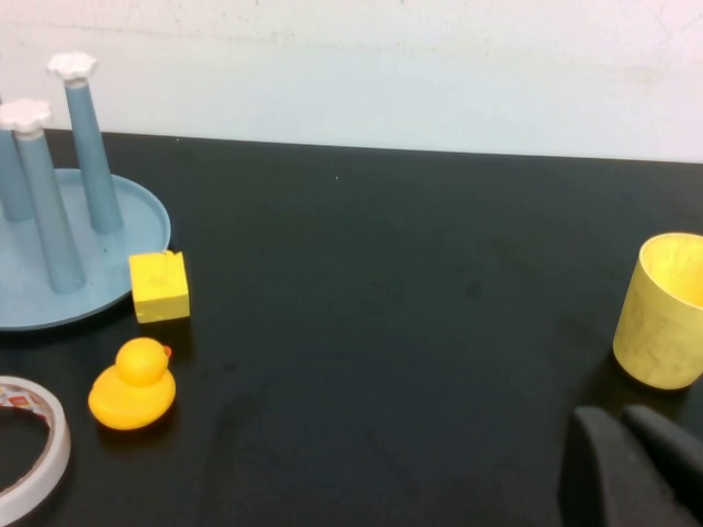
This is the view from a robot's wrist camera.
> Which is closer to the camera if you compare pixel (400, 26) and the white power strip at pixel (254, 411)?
I don't see a white power strip.
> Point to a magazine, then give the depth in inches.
No magazine in view, so I can't say.
